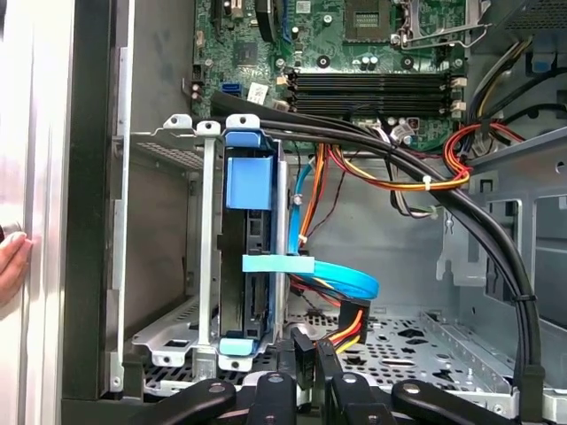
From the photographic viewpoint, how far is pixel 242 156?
185mm

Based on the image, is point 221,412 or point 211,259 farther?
point 211,259

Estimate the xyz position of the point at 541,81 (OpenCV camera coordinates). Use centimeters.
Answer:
(21.0, -11.0, 28.1)

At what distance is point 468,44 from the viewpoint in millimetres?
300

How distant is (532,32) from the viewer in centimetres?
28.0

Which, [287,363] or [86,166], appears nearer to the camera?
[287,363]

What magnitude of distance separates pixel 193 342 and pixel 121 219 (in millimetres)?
80

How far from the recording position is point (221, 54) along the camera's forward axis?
12.80 inches

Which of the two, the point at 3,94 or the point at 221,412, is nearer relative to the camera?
the point at 221,412

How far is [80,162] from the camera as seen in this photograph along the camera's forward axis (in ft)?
0.556

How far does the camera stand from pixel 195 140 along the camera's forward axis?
0.674 ft

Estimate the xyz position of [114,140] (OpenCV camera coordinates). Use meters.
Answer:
(-0.085, -0.038, 0.174)

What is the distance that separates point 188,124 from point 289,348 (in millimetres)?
121

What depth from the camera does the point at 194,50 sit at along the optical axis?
0.328 m

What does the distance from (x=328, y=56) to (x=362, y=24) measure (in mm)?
42

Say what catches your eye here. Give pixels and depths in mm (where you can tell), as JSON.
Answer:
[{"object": "disk", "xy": [247, 221], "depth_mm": 185}, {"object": "flat blue cable", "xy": [337, 278]}]

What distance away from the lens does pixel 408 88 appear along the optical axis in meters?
0.307

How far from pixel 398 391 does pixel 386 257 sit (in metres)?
0.238
